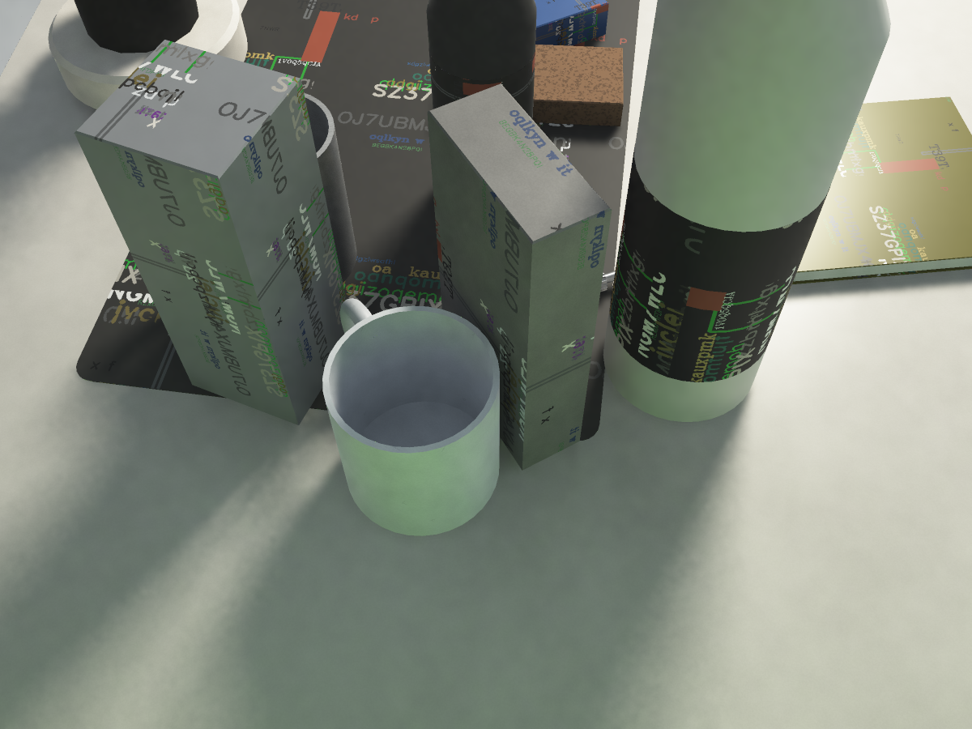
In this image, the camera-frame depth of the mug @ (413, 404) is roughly 0.54 metres.
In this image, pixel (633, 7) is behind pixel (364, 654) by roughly 0.28 metres.
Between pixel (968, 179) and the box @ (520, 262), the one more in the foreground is the box @ (520, 262).
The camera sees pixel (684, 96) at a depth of 0.37 metres.
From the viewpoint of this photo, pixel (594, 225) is 0.38 metres away.
